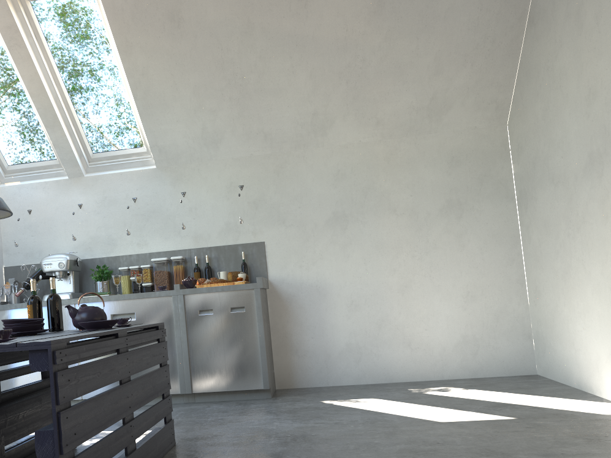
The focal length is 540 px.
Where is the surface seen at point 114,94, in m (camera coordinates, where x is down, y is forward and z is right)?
(-1.31, 5.17, -1.84)

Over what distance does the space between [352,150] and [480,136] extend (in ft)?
3.94

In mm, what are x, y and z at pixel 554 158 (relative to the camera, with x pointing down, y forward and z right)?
(-534, 4531, 1927)

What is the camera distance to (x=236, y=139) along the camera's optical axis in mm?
5378

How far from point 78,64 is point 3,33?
0.66m

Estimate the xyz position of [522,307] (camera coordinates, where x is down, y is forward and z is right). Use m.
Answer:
(0.74, 5.25, 2.00)

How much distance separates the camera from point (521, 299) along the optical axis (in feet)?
17.3

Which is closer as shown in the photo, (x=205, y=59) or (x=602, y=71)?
(x=602, y=71)

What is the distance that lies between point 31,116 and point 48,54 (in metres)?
0.73

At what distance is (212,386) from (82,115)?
2.98m

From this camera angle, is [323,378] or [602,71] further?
[323,378]

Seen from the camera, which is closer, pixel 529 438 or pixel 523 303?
pixel 529 438

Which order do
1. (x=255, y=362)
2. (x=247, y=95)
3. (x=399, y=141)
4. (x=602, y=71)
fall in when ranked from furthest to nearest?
1. (x=399, y=141)
2. (x=247, y=95)
3. (x=255, y=362)
4. (x=602, y=71)

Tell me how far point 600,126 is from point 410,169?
1.84 m

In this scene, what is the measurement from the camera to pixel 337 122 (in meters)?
5.33

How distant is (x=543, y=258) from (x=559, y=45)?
1681mm

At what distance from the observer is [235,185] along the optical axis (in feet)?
18.0

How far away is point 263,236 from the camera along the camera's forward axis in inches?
212

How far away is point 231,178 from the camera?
18.0 ft

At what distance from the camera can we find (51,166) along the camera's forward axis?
5.58 m

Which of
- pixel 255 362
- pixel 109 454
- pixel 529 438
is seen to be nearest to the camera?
pixel 109 454

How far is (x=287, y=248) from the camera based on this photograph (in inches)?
212

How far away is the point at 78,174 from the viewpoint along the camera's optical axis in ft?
18.1
